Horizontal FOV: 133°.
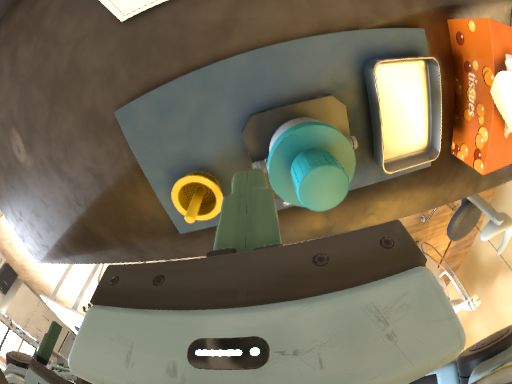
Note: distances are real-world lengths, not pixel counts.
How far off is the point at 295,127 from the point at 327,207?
81 mm

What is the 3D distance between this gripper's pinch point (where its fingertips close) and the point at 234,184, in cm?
2.2

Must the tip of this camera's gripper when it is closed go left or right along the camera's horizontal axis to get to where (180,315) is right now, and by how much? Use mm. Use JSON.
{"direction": "left", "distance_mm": 17}

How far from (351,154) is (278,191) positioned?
86 millimetres

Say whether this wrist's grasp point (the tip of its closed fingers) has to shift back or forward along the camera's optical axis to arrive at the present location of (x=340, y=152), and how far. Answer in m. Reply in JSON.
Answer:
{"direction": "forward", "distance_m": 0.056}

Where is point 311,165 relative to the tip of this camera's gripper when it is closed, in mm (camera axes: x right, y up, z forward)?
(49, 15, 26)

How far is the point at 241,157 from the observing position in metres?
0.282

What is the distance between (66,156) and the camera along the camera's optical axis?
27.7 cm

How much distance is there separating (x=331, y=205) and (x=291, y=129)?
81 millimetres

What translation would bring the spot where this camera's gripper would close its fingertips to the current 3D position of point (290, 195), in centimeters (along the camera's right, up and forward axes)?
(4.0, -1.1, 8.1)

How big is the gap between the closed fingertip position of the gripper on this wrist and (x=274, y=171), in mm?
71

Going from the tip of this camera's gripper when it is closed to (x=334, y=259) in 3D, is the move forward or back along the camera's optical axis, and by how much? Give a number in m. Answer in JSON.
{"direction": "back", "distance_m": 0.096}

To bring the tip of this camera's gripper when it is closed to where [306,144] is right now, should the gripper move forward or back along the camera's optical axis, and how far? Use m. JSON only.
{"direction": "forward", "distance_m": 0.051}

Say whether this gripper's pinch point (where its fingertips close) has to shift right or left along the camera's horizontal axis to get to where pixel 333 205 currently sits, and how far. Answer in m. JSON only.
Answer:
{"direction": "right", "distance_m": 0.074}

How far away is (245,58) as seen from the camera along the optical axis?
0.714 ft

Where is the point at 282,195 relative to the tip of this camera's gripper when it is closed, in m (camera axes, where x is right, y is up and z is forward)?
(0.031, -0.011, 0.081)

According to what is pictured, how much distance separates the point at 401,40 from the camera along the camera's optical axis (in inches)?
7.62

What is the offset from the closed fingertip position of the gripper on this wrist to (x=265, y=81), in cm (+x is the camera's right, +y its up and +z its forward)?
(1.4, 12.0, 8.0)

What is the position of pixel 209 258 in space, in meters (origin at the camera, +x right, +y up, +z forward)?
(-0.015, -0.021, 0.067)

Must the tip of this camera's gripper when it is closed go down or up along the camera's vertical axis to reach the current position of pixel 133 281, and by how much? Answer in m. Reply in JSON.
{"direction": "down", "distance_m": 0.037}
